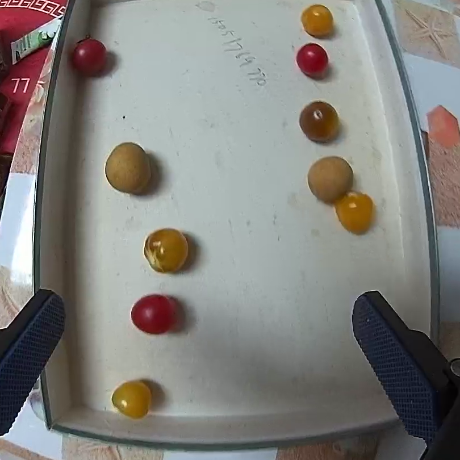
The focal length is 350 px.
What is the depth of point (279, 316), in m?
0.180
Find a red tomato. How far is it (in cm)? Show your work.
Pixel: (155, 310)
Opposite edges: (130, 314), (177, 314)
Size in pixels = 177 - 130 = 47 px
True size ≈ 2.4 cm
Depth = focal length · true size / size in pixels = 350 · 2.4 / 47 = 17.9 cm
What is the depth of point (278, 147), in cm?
19.9
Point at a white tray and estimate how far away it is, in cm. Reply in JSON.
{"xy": [266, 364], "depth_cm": 17.5}
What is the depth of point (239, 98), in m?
0.207
